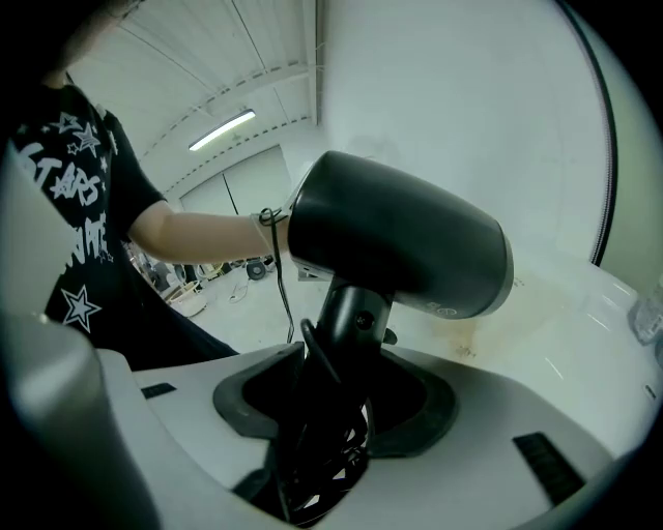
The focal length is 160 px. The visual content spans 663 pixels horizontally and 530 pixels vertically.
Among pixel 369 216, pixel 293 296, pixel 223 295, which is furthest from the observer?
pixel 223 295

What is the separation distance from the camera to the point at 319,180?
74mm

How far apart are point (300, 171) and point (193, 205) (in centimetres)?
310.6

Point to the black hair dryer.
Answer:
(399, 244)

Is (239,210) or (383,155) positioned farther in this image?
(239,210)

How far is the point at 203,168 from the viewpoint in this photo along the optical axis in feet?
9.335

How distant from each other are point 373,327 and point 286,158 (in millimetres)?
4396

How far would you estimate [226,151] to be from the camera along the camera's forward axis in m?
2.860

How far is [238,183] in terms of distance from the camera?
3.417m

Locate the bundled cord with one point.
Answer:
[322, 465]

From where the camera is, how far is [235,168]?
10.511ft

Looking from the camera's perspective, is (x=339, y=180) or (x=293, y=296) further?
(x=293, y=296)

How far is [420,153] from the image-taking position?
594 millimetres

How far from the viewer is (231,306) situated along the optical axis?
205.9 cm

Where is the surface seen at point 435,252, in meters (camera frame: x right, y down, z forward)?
(0.052, -0.006, 0.071)

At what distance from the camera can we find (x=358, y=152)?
95.2 cm

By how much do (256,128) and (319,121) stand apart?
146.1cm

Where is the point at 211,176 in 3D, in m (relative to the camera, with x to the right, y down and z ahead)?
(-3.040, -2.221, 3.032)

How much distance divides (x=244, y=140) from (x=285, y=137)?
983 millimetres
